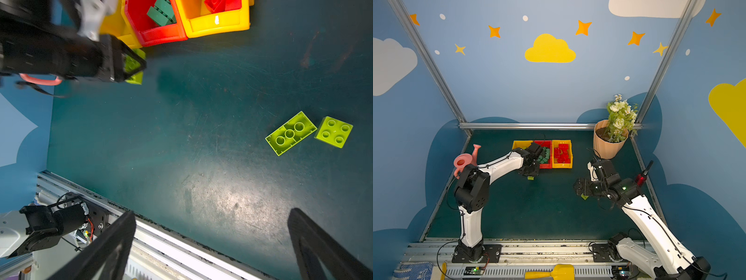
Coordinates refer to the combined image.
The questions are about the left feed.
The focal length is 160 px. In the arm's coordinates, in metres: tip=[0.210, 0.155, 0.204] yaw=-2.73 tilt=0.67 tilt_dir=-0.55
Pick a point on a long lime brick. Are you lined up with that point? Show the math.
Long lime brick: at (291, 132)
Going straight down, the gripper lands at: (255, 174)
Offset right in the image: about 0.056 m
Offset up in the image: about 0.066 m
Image right, in the arm's axes = (cos(yaw), sin(yaw)) = (cos(-2.73), sin(-2.73)) = (-0.916, -0.400)
Image up, in the arm's axes = (-sin(yaw), cos(yaw)) = (0.400, -0.916)
Move = offset right * image right + offset up * image up = 0.056 * (-0.916, -0.400) + 0.066 * (0.400, -0.916) = (-0.025, -0.083) m
Goal = tip + move = (0.210, 0.155) + (-0.025, -0.083) = (0.185, 0.072) m
Distance to move = sqrt((-0.025)^2 + (-0.083)^2) = 0.087 m
Lined up (within 0.02 m)? 0.087 >= 0.02, so no
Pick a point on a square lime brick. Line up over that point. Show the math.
Square lime brick: at (334, 131)
Going straight down, the gripper lands at: (255, 174)
Offset right in the image: about 0.107 m
Offset up in the image: about 0.066 m
Image right, in the arm's axes = (cos(yaw), sin(yaw)) = (cos(-2.73), sin(-2.73)) = (-0.916, -0.400)
Image up, in the arm's axes = (-sin(yaw), cos(yaw)) = (0.400, -0.916)
Move = offset right * image right + offset up * image up = 0.107 * (-0.916, -0.400) + 0.066 * (0.400, -0.916) = (-0.072, -0.103) m
Goal = tip + move = (0.210, 0.155) + (-0.072, -0.103) = (0.138, 0.052) m
Distance to move = sqrt((-0.072)^2 + (-0.103)^2) = 0.126 m
Lined up before moving (within 0.02 m)? 0.126 >= 0.02, so no
